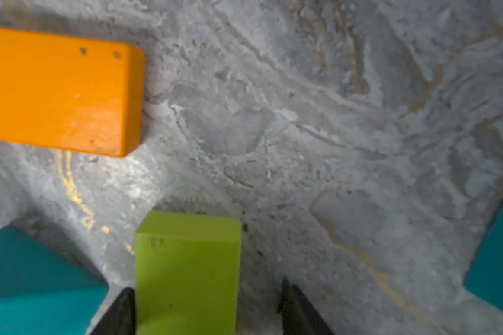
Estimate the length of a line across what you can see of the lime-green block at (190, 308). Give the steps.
Physical size ≈ 2.7 cm
Opposite edges: (136, 307), (236, 310)
Size in the image = √((236 − 136)² + (310 − 307)²) = 100 px
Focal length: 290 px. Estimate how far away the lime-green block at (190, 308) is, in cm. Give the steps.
Depth = focal length × physical size / size in the image = 290 × 2.7 / 100 = 7.8 cm
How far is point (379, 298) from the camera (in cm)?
9.4
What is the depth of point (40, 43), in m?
0.075
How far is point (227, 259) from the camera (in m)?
0.076
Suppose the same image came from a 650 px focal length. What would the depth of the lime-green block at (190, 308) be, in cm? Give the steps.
Depth = focal length × physical size / size in the image = 650 × 2.7 / 100 = 17.6 cm
